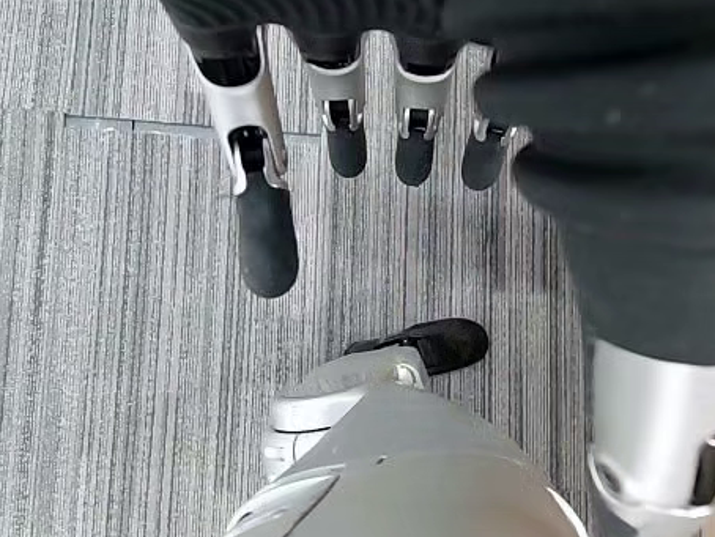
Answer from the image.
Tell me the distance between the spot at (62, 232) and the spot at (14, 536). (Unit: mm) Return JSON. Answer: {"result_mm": 353}
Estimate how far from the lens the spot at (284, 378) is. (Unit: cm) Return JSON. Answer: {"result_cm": 61.1}
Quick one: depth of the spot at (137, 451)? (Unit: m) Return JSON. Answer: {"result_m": 0.591}
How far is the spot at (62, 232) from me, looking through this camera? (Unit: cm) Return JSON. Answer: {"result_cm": 61.8}
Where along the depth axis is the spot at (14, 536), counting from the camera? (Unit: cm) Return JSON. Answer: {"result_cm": 57.0}
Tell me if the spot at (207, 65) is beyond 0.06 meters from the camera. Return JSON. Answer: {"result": true}
